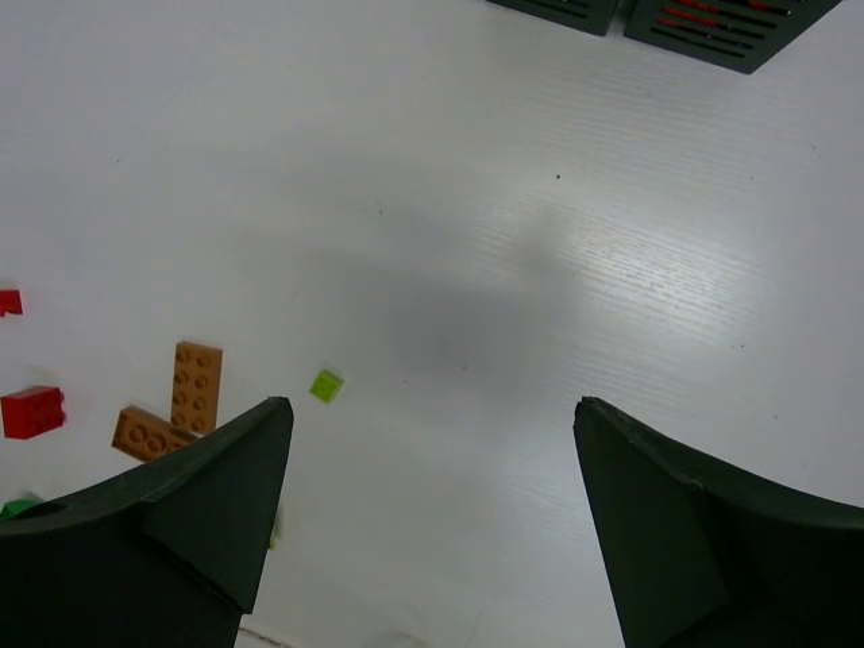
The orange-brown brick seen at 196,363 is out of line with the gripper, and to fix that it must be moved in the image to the right.
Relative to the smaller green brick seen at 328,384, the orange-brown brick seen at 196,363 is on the left in the image.
